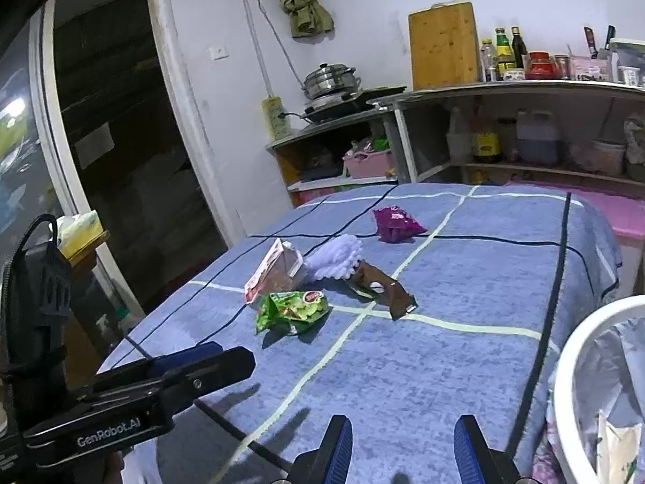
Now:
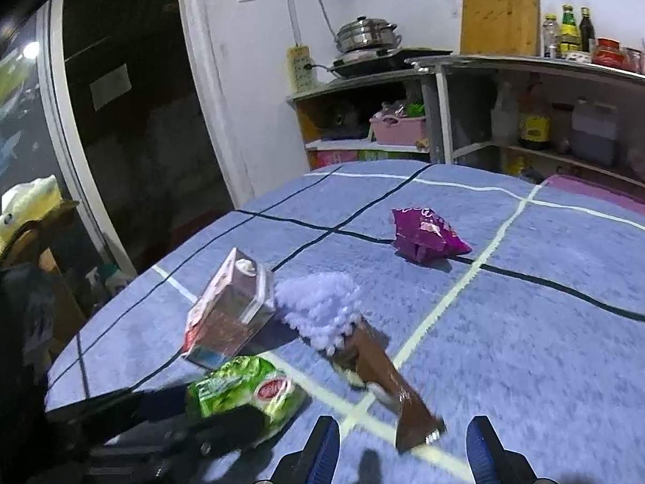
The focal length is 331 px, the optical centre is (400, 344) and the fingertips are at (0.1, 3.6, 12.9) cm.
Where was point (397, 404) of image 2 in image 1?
[389, 289]
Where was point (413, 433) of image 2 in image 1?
[398, 305]
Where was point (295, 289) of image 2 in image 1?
[322, 252]
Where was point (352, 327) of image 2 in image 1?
[358, 262]
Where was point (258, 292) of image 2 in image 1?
[299, 258]
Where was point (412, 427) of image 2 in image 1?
[397, 300]
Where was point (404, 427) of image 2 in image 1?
[392, 301]
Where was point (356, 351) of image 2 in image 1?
[362, 273]
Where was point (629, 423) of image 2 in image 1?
[528, 287]
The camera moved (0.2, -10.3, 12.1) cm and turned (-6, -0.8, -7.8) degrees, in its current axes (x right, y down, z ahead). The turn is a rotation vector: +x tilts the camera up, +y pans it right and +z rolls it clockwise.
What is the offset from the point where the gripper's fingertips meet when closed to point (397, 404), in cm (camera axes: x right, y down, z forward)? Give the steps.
Same point in image 1: (389, 289)
Lens distortion: small
Without the rotation = (389, 289) rotated by (6, 0.8, 7.8) degrees = (404, 252)
Parallax in y = 252 - 404 = -152 px
Pixels from centre = 252 - 344 = -92 px
Depth = (focal length · move down - pixels from centre · move ahead) / parallax = (331 · (-10.3) - (-92) · 12.1) / (-152) = (-3409.3 - (-1113.2)) / (-152) = -2296.1 / (-152) = 15.1 cm
Right of the camera = (x - centre x) · depth / focal length = (397 - 400) · 15.1 / 331 = -0.1 cm
Down from the camera = (y - centre y) · depth / focal length = (404 - 344) · 15.1 / 331 = 2.7 cm
From the fingertips = (right, down, depth) - fingertips = (-0.1, 2.7, 15.1) - (0.1, 3.6, 12.9) = (-0.2, -0.9, 2.2) cm
If I closed now, would that point be between the fingertips? no
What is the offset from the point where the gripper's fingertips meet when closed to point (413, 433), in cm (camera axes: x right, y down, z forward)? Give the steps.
Same point in image 1: (398, 305)
Lens distortion: small
Without the rotation = (398, 305) rotated by (6, 0.8, 7.8) degrees = (410, 270)
Parallax in y = 270 - 433 = -163 px
Pixels from centre = 270 - 344 = -74 px
Depth = (focal length · move down - pixels from centre · move ahead) / parallax = (331 · (-10.3) - (-74) · 12.1) / (-163) = (-3409.3 - (-895.4)) / (-163) = -2513.9 / (-163) = 15.4 cm
Right of the camera = (x - centre x) · depth / focal length = (413 - 400) · 15.4 / 331 = 0.6 cm
Down from the camera = (y - centre y) · depth / focal length = (433 - 344) · 15.4 / 331 = 4.1 cm
From the fingertips = (right, down, depth) - fingertips = (0.6, 4.1, 15.4) - (0.1, 3.6, 12.9) = (0.5, 0.5, 2.5) cm
If I closed now, would that point be between the fingertips? no
